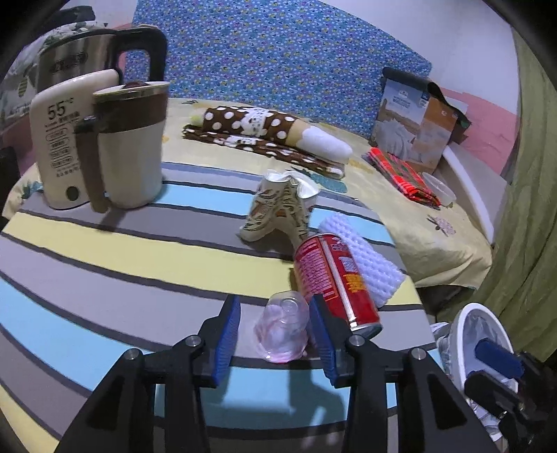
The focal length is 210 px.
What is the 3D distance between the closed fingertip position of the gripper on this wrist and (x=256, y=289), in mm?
45

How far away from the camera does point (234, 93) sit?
978 millimetres

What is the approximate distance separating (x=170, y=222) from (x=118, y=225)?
0.059 m

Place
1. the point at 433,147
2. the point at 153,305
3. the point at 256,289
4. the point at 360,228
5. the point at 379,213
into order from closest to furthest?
the point at 153,305, the point at 256,289, the point at 360,228, the point at 379,213, the point at 433,147

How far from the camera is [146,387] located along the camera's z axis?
0.054 m

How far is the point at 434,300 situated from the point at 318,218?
3.316 ft

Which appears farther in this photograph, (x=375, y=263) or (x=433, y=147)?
(x=433, y=147)

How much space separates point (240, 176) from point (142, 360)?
0.931ft

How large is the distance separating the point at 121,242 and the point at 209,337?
0.496 ft

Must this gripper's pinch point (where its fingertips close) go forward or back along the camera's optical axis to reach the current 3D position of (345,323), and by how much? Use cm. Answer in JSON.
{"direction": "back", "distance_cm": 4.1}

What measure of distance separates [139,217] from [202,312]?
0.428 ft

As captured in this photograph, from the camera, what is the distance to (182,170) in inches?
11.05

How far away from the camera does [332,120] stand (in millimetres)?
1141

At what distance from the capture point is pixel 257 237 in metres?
0.207

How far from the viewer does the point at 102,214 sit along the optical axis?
0.595ft

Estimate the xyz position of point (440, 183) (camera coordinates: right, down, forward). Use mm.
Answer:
(906, -336, 892)

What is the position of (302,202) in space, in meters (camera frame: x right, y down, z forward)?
(0.019, -0.031, 0.154)

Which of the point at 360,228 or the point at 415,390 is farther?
the point at 360,228

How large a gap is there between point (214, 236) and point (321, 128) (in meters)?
1.119

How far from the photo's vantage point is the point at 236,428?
93 mm

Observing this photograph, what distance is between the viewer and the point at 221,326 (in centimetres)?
8.9

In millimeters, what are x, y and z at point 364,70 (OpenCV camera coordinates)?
(533, -1050, 894)

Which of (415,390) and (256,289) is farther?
(256,289)

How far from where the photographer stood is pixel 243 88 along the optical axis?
961 mm

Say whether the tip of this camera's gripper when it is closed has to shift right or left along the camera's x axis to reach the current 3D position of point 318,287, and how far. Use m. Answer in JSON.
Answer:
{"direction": "right", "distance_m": 0.028}

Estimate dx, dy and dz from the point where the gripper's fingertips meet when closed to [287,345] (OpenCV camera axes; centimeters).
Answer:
(0.7, 2.8, -0.7)

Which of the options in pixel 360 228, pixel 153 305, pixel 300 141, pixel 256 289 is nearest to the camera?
pixel 153 305
